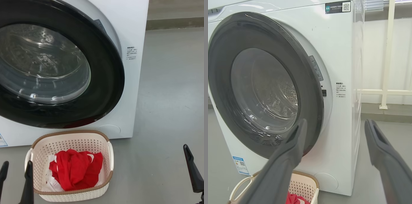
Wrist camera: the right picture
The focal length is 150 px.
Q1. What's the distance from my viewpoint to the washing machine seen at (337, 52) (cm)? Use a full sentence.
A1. From the viewpoint of this photo, the washing machine seen at (337, 52) is 41.2cm away.

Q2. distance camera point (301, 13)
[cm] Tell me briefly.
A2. The distance from the camera to point (301, 13) is 41.9cm.

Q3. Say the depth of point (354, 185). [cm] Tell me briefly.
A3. The camera's distance to point (354, 185) comes out to 64.3cm.

